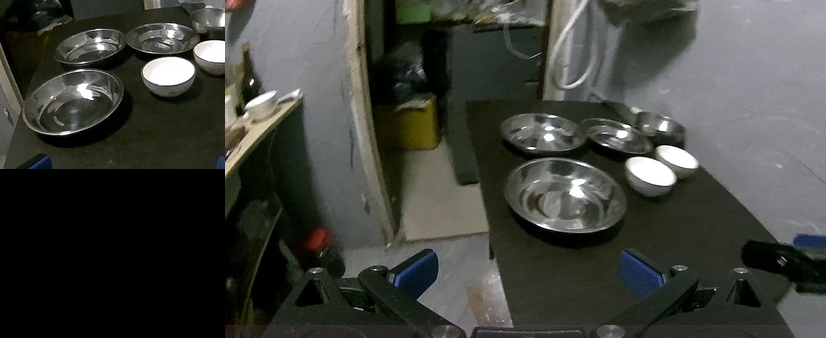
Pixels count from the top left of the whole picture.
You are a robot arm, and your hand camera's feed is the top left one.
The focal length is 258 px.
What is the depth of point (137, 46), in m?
0.555
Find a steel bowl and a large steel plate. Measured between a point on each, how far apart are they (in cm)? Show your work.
Steel bowl: pixel (218, 19), depth ≈ 56.9 cm
Large steel plate: pixel (74, 105), depth ≈ 41.1 cm
Offset in the image plane ≈ 35.2 cm
Depth offset = 56.9 - 41.1 = 15.8 cm
Straight-line distance = √(offset in the image plane² + depth offset²) = √(35.2² + 15.8²) = 38.6 cm
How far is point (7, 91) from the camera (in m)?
1.136
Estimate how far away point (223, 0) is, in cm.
61.8
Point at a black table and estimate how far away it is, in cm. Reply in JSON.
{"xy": [201, 141], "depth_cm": 33.2}
